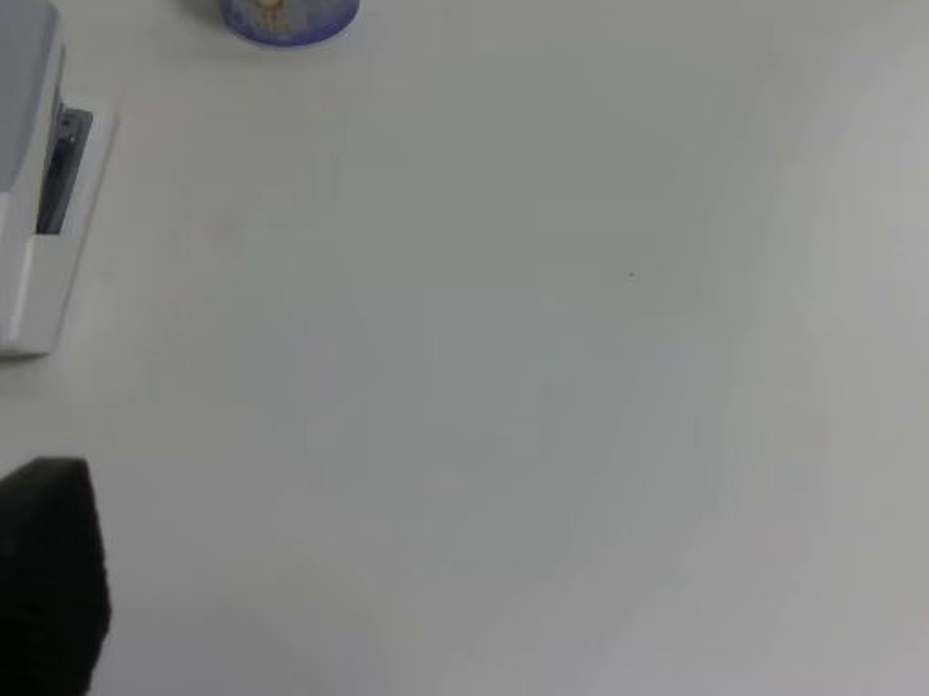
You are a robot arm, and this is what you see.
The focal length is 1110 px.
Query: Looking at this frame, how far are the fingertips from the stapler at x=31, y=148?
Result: Distance is 33.6 cm.
